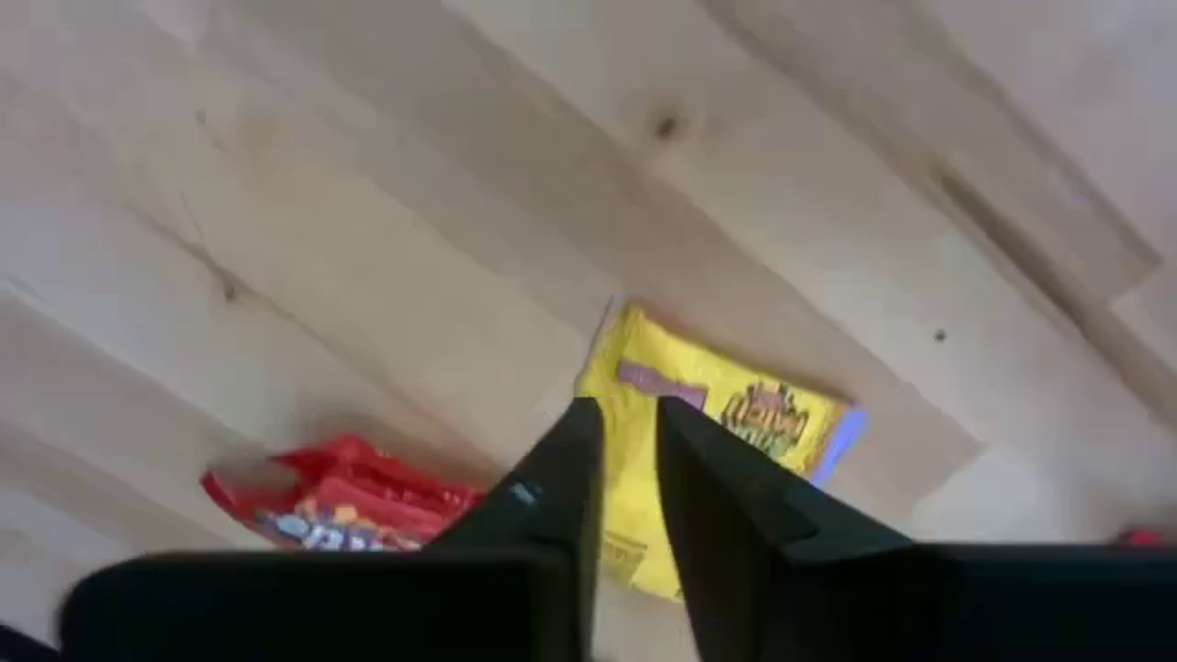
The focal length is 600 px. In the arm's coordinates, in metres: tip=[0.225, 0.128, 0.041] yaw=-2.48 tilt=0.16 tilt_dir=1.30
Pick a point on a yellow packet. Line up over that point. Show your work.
Yellow packet: pixel (648, 365)
Where the gripper would land: (654, 312)
Offset right in the image ≈ 0.000 m
Offset up in the image ≈ -0.014 m
Image right, in the arm's axes = (cos(yaw), sin(yaw)) = (cos(-2.48), sin(-2.48)) = (-0.789, -0.614)
Image up, in the arm's axes = (-sin(yaw), cos(yaw)) = (0.614, -0.789)
Move = offset right × image right + offset up × image up = 0.000 × (-0.789, -0.614) + (-0.014) × (0.614, -0.789) = (-0.009, 0.011) m
Target = tip + move = (0.225, 0.128) + (-0.009, 0.011) = (0.216, 0.139) m
Length of the move = √((-0.009)² + 0.011²) = 0.014 m
Already lined up (within 0.02 m)? 0.014 < 0.02, so yes
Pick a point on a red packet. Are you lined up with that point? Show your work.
Red packet: pixel (333, 497)
Where the gripper would land: (654, 312)
Offset right in the image ≈ -0.083 m
Offset up in the image ≈ -0.048 m
Image right, in the arm's axes = (cos(yaw), sin(yaw)) = (cos(-2.48), sin(-2.48)) = (-0.789, -0.614)
Image up, in the arm's axes = (-sin(yaw), cos(yaw)) = (0.614, -0.789)
Move = offset right × image right + offset up × image up = -0.083 × (-0.789, -0.614) + (-0.048) × (0.614, -0.789) = (0.036, 0.089) m
Target = tip + move = (0.225, 0.128) + (0.036, 0.089) = (0.261, 0.217) m
Length of the move = √(0.036² + 0.089²) = 0.096 m
Lined up (within 0.02 m)? 0.096 ≥ 0.02, so no
